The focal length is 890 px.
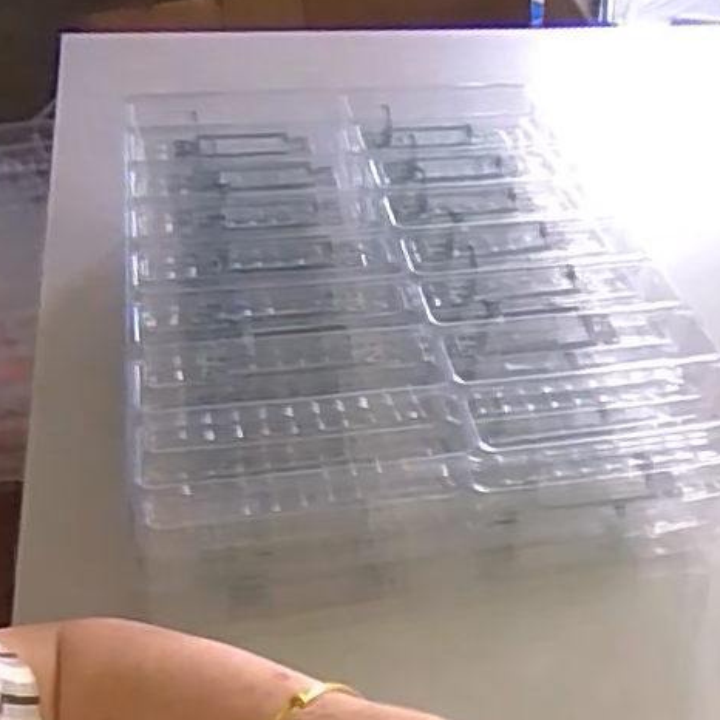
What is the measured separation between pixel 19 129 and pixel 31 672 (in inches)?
35.32

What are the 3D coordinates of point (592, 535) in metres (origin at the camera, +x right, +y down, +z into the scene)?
(0.138, 0.104, 0.514)

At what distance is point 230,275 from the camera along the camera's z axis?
59.2 cm

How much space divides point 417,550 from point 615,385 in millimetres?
157

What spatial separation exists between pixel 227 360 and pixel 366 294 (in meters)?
0.10

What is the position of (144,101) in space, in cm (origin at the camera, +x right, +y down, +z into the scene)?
(-16.8, -20.2, 72.9)

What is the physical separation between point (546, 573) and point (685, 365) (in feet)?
0.49

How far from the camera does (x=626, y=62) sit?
1.17 metres

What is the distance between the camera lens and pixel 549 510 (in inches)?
19.86

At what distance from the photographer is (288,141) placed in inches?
28.59

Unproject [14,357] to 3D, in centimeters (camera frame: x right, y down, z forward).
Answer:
(-31.4, -0.1, 84.3)

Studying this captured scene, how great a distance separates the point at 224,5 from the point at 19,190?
101.9 centimetres

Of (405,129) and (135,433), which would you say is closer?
(135,433)

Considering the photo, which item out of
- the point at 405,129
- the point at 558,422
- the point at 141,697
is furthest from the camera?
the point at 405,129

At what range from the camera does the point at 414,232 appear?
0.62 meters

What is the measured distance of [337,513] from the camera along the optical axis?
1.526ft

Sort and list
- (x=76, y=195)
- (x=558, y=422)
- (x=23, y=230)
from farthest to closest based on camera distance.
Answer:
(x=23, y=230) > (x=76, y=195) > (x=558, y=422)

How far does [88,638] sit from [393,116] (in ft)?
1.65

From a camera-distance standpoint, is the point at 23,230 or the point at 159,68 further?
the point at 159,68

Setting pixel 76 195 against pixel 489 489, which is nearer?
pixel 489 489

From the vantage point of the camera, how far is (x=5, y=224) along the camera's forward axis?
0.99 m

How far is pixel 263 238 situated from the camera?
0.64 m

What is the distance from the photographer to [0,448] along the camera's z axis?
3.050 ft
